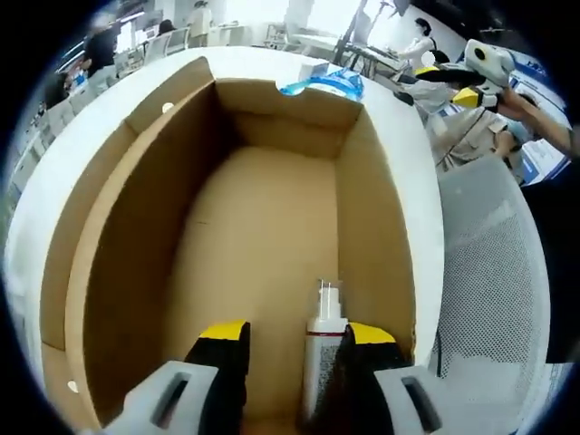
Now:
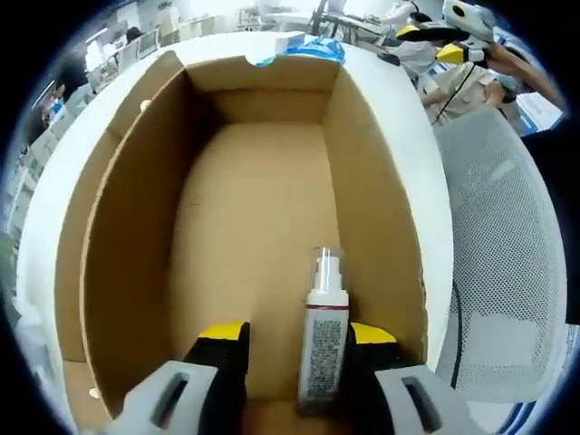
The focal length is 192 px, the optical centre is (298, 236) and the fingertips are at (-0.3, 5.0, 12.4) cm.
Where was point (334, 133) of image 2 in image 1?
[347, 173]
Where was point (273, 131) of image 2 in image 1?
[288, 161]
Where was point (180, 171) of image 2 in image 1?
[193, 185]
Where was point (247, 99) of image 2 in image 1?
[268, 123]
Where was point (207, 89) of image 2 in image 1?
[232, 106]
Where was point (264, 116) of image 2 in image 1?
[281, 143]
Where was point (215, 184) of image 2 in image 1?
[226, 202]
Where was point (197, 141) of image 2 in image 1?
[213, 157]
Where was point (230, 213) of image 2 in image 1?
[240, 235]
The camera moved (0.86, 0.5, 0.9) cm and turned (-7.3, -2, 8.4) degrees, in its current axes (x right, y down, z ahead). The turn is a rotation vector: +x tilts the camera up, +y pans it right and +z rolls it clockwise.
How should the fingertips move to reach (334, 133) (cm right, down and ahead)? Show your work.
In image 1: (347, 173)
Lens distortion: too large to triangulate
Depth by eye ≈ 15.8 cm
Right of the camera ≈ 3.4 cm
Down from the camera ≈ -9.6 cm
From the fingertips = (right, down, depth) - fingertips = (3.4, -9.6, 15.8) - (-0.3, 5.0, 12.4) = (3.7, -14.6, 3.4) cm
Between the fingers? no
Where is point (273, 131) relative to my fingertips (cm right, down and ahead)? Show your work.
In image 1: (288, 161)
Lens distortion: too large to triangulate
Depth by eye ≈ 18.7 cm
Right of the camera ≈ -2.8 cm
Down from the camera ≈ -11.5 cm
From the fingertips = (right, down, depth) - fingertips = (-2.8, -11.5, 18.7) - (-0.3, 5.0, 12.4) = (-2.5, -16.5, 6.3) cm
Between the fingers? no
